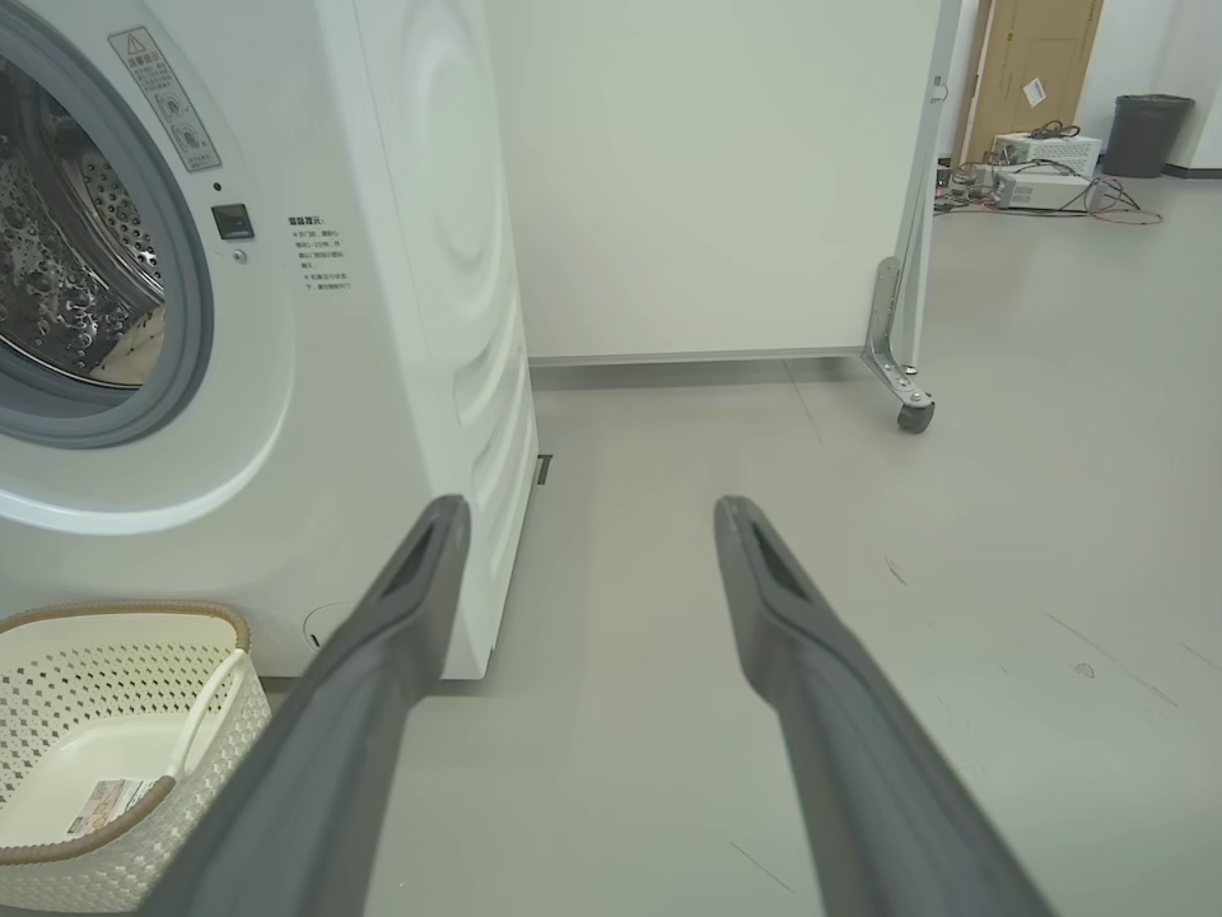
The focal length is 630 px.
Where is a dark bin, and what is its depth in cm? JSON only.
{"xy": [1153, 116], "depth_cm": 221.0}
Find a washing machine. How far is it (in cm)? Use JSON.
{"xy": [140, 335], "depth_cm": 61.8}
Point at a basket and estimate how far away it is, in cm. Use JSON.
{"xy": [33, 797], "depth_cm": 57.6}
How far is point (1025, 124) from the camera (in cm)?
249.3
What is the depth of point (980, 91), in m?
2.441
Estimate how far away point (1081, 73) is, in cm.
237.2
